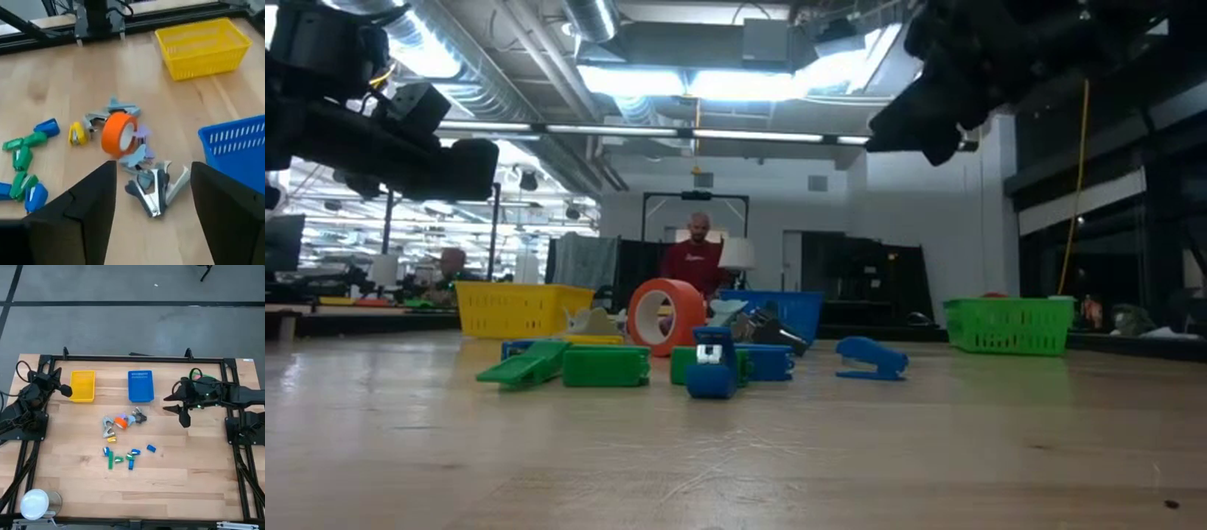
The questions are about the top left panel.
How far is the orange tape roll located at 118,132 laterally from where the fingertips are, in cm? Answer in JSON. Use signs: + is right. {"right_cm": -3.2}
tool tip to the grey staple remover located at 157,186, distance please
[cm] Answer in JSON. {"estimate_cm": 18.4}
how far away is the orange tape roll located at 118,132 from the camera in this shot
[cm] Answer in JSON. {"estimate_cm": 31.4}
